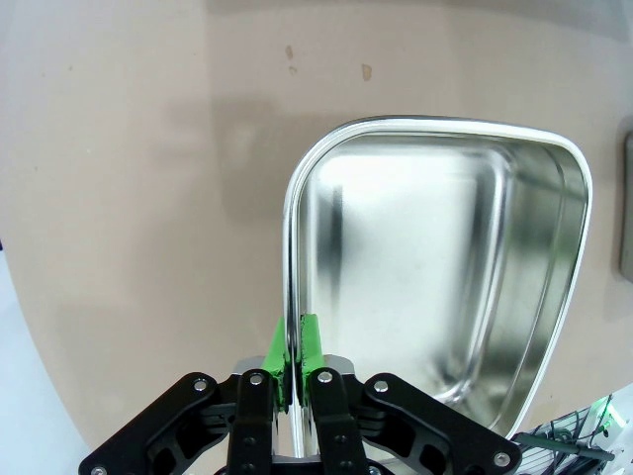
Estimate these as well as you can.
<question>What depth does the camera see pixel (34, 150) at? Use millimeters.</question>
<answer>roughly 252 millimeters</answer>
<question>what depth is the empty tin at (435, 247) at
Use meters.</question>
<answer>roughly 0.248 meters</answer>
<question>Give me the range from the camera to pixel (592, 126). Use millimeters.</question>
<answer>roughly 248 millimeters</answer>
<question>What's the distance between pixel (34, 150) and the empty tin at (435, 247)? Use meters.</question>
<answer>roughly 0.353 meters</answer>
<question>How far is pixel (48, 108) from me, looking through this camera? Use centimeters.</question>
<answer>roughly 24.2 centimeters</answer>
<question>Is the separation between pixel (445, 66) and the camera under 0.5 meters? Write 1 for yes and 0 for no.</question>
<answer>1</answer>
